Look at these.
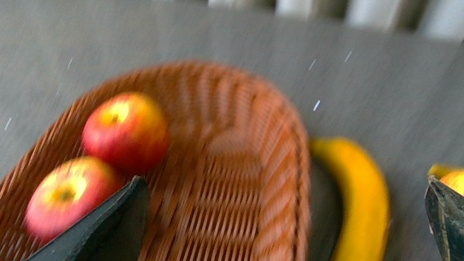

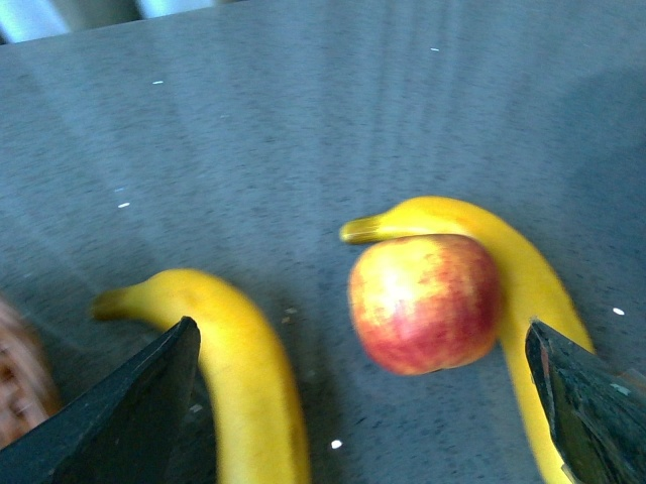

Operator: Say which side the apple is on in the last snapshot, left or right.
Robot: right
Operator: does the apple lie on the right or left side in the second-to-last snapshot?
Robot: left
